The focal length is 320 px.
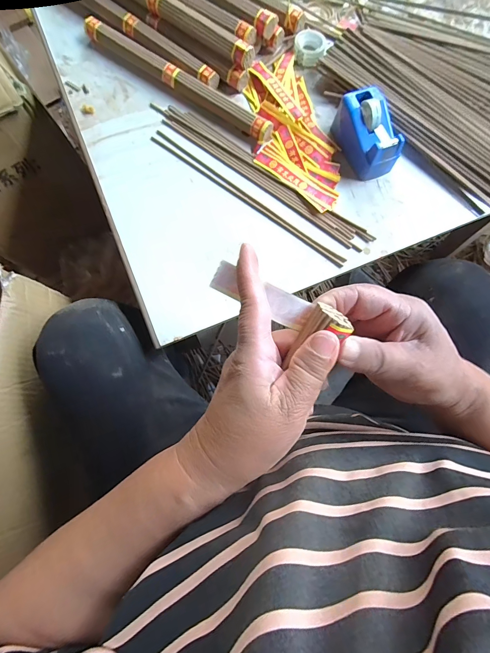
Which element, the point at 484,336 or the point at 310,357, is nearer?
the point at 310,357

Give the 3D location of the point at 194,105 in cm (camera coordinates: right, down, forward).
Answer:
(-7.2, -31.4, 46.0)

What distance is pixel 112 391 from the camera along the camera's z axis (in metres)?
0.366

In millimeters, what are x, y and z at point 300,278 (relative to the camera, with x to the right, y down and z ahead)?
(72, -62, 420)

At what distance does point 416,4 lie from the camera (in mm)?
516

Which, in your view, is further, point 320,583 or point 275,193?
point 275,193

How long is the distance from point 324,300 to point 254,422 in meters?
0.089

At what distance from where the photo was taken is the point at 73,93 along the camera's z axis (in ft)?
1.532

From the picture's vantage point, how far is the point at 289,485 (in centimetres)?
17.7

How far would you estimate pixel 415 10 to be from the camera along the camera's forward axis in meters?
0.510

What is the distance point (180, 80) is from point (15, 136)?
0.315 m

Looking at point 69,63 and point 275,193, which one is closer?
point 275,193

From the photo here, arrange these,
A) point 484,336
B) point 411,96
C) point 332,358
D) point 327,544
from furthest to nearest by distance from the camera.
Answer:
point 411,96
point 484,336
point 332,358
point 327,544

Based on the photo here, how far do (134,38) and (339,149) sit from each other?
0.340 metres

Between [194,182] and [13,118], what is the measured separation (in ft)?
1.167

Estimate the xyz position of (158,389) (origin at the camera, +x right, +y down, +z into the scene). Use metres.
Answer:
(-0.107, 0.078, 0.401)

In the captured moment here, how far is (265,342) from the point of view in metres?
0.190

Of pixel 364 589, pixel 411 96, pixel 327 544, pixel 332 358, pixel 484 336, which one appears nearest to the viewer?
pixel 364 589

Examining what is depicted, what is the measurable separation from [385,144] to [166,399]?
16.44 inches

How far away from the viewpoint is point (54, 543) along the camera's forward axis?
202 mm

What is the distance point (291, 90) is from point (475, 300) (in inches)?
14.72

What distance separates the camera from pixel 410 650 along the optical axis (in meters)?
0.123

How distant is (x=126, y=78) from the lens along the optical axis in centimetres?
47.3
